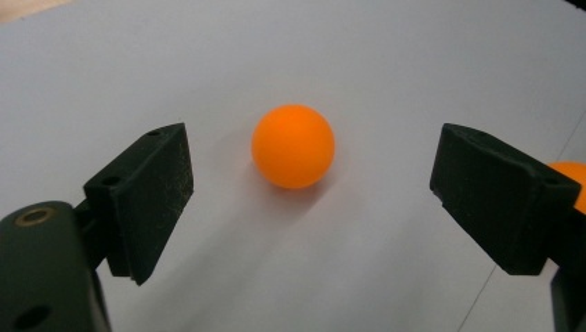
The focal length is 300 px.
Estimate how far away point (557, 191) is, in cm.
6.4
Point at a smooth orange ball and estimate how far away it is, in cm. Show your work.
Pixel: (293, 148)
Edges: (293, 105), (293, 187)
Apparent size = 187 - 105 = 82 px
Physical size ≈ 3.7 cm
Distance = focal length * physical size / apparent size = 300 * 3.7 / 82 = 13.5 cm
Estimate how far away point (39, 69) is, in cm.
17.2
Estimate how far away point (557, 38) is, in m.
0.26
